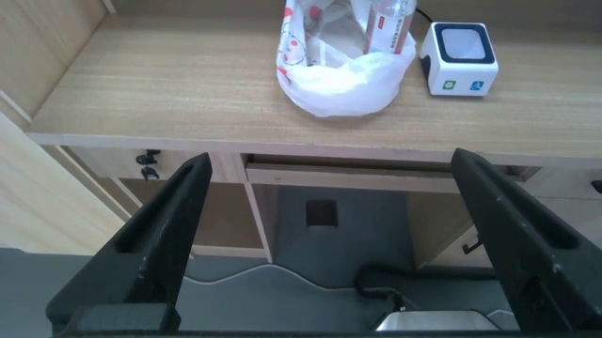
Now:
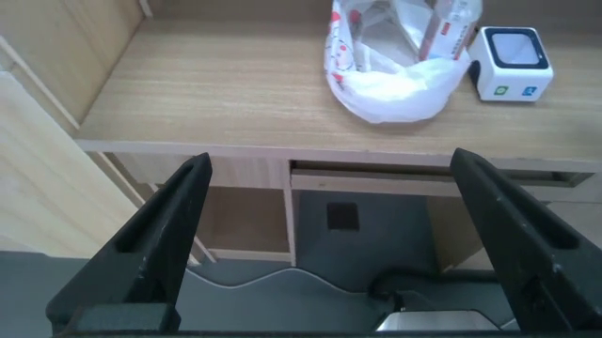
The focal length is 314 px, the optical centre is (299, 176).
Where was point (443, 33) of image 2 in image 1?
[380, 27]
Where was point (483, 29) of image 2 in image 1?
[433, 24]
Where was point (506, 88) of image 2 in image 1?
[454, 83]
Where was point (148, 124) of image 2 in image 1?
[99, 118]
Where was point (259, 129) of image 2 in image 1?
[208, 122]
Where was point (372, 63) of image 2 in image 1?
[327, 58]
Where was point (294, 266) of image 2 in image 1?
[271, 262]
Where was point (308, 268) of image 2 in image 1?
[285, 264]
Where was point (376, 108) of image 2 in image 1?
[320, 101]
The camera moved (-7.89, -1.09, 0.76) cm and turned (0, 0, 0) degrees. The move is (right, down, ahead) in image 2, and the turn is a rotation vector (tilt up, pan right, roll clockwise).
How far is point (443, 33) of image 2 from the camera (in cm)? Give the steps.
Same point in image 1: (380, 27)
Lens distortion: small
Corrected for the turn = (380, 27) rotated by (0, 0, 0) degrees = (380, 27)
Disparity in x = 380 - 443 = -63 px
Pixels from centre = 380 - 299 = 81 px
Depth = (focal length × move right - pixels from centre × move ahead) / disparity = (314 × (-7.89) - 81 × 0.76) / (-63) = (-2477.46 - 61.56) / (-63) = -2539.02 / (-63) = 40.3 cm
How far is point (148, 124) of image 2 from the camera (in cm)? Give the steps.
Same point in image 1: (99, 118)
Lens distortion: small
Corrected for the turn = (99, 118) rotated by (0, 0, 0) degrees = (99, 118)
Disparity in x = 99 - 148 = -49 px
Pixels from centre = 99 - 299 = -200 px
Depth = (focal length × move right - pixels from centre × move ahead) / disparity = (314 × (-7.89) - (-200) × 0.76) / (-49) = (-2477.46 - (-152)) / (-49) = -2325.46 / (-49) = 47.5 cm
